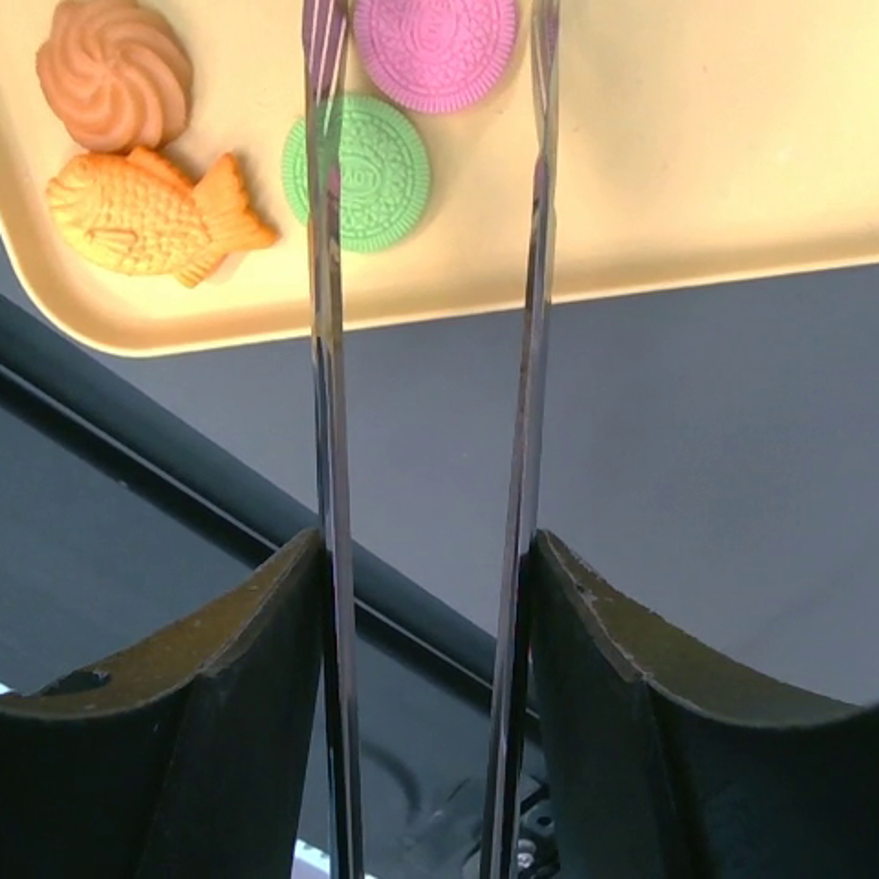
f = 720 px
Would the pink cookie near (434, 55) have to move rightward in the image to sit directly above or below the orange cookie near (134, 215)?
no

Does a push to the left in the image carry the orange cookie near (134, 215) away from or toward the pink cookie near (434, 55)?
away from

